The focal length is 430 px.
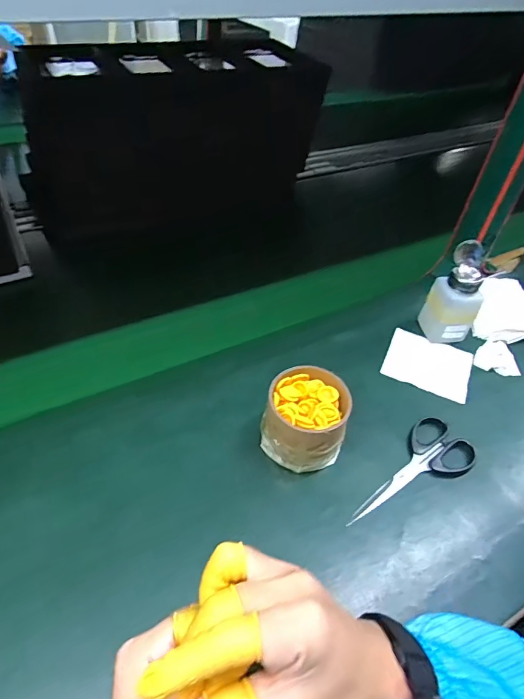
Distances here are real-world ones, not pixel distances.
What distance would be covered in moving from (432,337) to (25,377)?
53.6 cm

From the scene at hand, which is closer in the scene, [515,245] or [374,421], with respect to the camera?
[374,421]

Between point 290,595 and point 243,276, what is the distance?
67.9 centimetres

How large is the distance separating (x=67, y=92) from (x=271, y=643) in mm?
795

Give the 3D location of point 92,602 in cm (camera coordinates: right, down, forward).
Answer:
(-13.7, 20.4, 34.7)

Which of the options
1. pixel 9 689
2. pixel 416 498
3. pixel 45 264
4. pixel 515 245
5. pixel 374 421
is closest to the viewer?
pixel 9 689

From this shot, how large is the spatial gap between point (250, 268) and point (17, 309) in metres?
0.43

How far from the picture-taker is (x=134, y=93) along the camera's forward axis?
2.351 ft

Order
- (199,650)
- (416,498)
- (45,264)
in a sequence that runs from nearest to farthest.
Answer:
(199,650)
(416,498)
(45,264)

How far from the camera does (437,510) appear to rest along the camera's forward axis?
42.1cm

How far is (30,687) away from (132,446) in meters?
0.21

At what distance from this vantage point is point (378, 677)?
0.24 m

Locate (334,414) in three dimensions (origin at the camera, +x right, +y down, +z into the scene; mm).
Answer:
(70, 64, 419)

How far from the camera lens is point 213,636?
0.687 feet

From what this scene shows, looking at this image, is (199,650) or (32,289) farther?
(32,289)

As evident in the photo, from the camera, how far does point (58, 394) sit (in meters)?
0.56

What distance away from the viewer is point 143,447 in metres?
0.46

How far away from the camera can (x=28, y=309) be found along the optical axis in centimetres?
77.7

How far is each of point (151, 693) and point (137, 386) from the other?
415 millimetres

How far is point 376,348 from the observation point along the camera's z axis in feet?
1.81

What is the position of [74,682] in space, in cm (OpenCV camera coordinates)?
(-13.7, 24.2, 31.4)

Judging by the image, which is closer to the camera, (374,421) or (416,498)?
(416,498)

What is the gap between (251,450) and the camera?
0.45m
